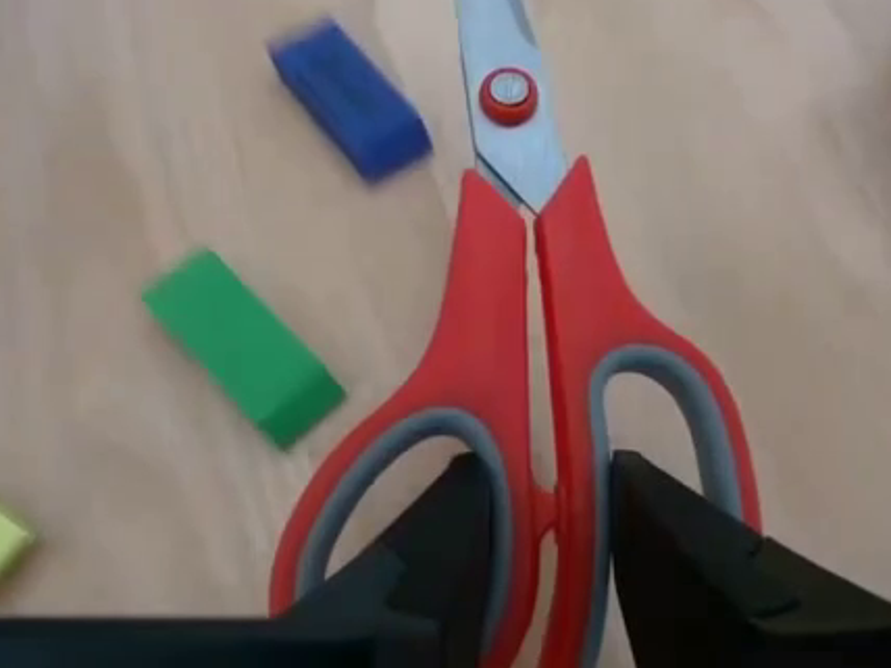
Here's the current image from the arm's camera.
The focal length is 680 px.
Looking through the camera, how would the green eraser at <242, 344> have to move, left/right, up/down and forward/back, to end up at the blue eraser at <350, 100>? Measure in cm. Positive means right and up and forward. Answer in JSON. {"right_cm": 1.8, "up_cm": 6.4, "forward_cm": 2.8}
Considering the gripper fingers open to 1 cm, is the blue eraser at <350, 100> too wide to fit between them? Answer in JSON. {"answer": true}
